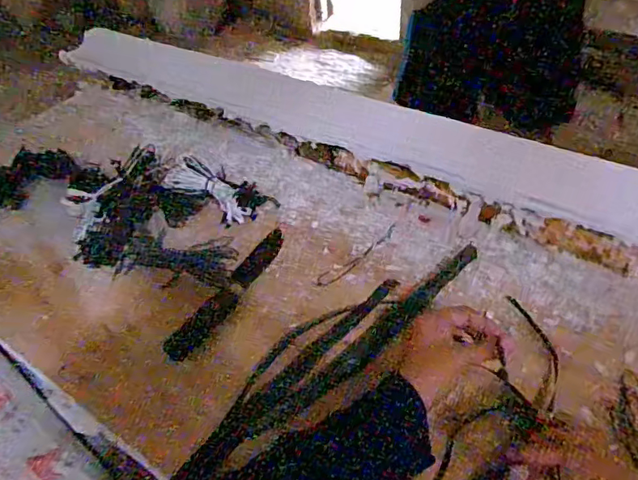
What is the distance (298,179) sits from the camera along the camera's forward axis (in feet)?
2.38

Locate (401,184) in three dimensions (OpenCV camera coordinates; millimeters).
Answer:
(112, -75, 675)

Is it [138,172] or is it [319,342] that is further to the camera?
[138,172]

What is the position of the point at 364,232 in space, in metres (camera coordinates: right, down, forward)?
(0.059, -0.010, 0.646)

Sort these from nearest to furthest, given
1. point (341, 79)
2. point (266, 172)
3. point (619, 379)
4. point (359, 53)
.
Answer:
point (619, 379) → point (266, 172) → point (341, 79) → point (359, 53)

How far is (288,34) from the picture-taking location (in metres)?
2.72

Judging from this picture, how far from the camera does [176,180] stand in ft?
2.21

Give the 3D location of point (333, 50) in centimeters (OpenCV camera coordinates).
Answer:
(7.8, -103.6, 274.9)

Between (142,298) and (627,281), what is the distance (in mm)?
552

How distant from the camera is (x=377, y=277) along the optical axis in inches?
23.37

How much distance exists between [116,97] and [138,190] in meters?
0.35

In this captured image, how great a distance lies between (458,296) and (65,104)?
709mm

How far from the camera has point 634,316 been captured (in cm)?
54.1

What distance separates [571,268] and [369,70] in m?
2.16

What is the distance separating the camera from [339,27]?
2.76 m

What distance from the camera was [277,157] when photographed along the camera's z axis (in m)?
0.77

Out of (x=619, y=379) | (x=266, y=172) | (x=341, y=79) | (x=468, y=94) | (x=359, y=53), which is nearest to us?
(x=619, y=379)

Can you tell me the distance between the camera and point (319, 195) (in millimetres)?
699

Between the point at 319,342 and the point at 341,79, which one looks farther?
the point at 341,79

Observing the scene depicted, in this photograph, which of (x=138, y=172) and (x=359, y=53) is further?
(x=359, y=53)

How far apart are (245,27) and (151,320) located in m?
2.52

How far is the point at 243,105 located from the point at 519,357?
83.2 cm

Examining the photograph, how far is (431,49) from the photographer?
1168 millimetres
